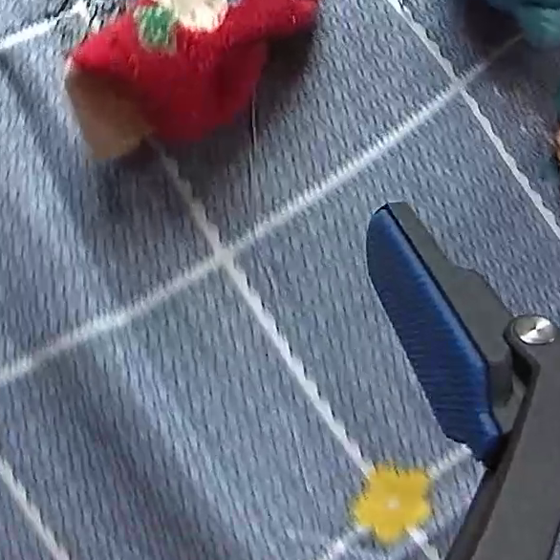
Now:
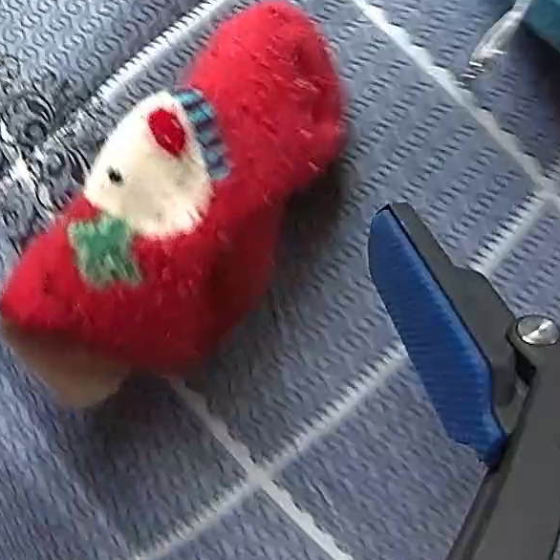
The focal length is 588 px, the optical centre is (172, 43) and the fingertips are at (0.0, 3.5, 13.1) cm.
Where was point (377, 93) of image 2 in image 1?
out of view
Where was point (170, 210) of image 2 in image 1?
[201, 14]
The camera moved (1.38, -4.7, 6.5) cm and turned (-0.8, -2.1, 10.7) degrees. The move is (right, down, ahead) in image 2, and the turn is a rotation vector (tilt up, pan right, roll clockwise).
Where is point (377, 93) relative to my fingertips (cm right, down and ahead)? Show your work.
In image 1: out of view, so can't triangulate
Estimated depth: about 15.5 cm
Right of the camera: about 5.7 cm
Down from the camera: about 1.4 cm
Offset = (right, down, depth) - fingertips = (5.7, 1.4, 15.5) - (0.0, 3.5, 13.1) = (5.7, -2.1, 2.4) cm
Would the fingertips close on that exact spot? no
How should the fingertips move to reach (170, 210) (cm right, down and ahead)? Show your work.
In image 1: (201, 14)
Lens distortion: small
Corrected for the turn = (201, 14) rotated by (0.8, 2.1, -10.7) degrees = (216, -1)
Disparity in y = -1 - 210 = -211 px
Pixels from centre = -1 - 43 = -44 px
Depth = (focal length * move down - pixels from centre * move ahead) / disparity = (588 * (-4.7) - (-44) * 6.5) / (-211) = (-2763.6 - (-286)) / (-211) = -2477.6 / (-211) = 11.7 cm
Right of the camera = (x - centre x) * depth / focal length = (170 - 172) * 11.7 / 588 = 0.0 cm
Down from the camera = (y - centre y) * depth / focal length = (210 - 43) * 11.7 / 588 = 3.3 cm
Offset = (right, down, depth) - fingertips = (0.0, 3.3, 11.7) - (0.0, 3.5, 13.1) = (0.0, -0.2, -1.4) cm
Would the fingertips close on that exact spot? yes
